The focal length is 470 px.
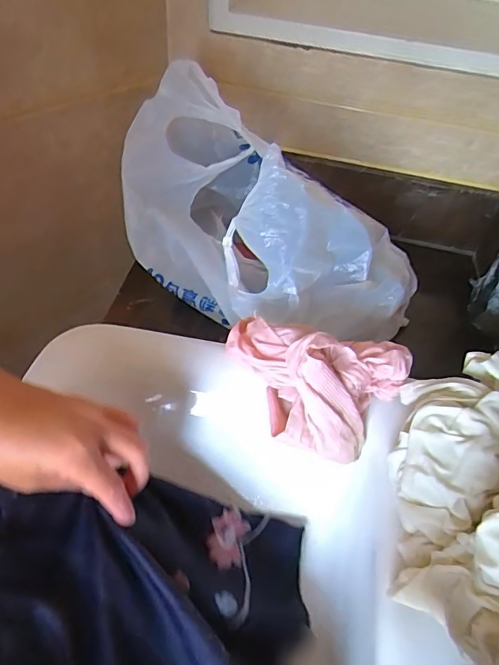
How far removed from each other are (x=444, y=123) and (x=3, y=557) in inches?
26.96

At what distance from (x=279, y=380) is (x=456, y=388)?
13.2cm

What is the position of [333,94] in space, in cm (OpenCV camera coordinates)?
(11.2, -31.7, 63.2)

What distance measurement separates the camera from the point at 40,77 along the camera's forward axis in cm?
60.7

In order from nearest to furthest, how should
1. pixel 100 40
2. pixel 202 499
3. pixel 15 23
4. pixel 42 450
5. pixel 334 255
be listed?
pixel 42 450
pixel 202 499
pixel 334 255
pixel 15 23
pixel 100 40

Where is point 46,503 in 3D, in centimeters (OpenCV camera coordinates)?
(-14.0, 11.8, 32.6)

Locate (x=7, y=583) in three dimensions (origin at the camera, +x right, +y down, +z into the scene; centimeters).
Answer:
(-15.1, 15.6, 29.4)

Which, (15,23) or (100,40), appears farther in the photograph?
(100,40)

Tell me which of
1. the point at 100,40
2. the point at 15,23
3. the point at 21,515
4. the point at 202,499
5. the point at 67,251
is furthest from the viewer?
the point at 67,251

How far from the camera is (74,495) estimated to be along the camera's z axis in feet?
1.096

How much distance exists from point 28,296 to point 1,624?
0.552m

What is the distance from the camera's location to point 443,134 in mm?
648

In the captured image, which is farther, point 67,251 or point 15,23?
point 67,251

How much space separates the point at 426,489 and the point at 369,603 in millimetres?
137

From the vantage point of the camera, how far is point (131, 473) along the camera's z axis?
335mm

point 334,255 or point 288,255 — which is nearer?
point 288,255

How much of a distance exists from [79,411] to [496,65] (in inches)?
26.22

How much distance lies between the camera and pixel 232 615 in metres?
0.354

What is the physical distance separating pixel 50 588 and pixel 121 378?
193 mm

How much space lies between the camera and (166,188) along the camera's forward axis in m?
0.564

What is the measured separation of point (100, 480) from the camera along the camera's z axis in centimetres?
30.2

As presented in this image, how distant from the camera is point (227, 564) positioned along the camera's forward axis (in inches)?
15.40

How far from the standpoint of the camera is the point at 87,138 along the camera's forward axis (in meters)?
0.652
